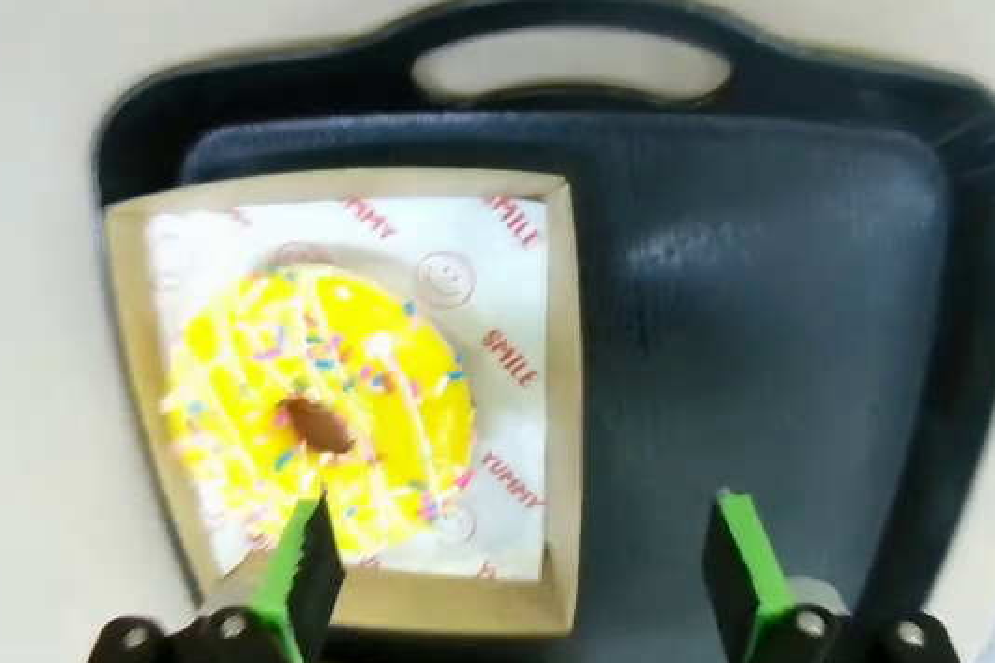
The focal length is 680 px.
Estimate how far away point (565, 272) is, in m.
0.19
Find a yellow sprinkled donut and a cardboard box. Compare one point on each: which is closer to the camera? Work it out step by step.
Yellow sprinkled donut: at (310, 380), depth ≈ 18.7 cm
Cardboard box: at (381, 600), depth ≈ 22.3 cm
Compare the depths: 18.7 < 22.3
Closer to the camera: yellow sprinkled donut
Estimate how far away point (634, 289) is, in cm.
20.0
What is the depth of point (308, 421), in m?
0.19
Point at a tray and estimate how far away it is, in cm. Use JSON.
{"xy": [802, 235], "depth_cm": 19.1}
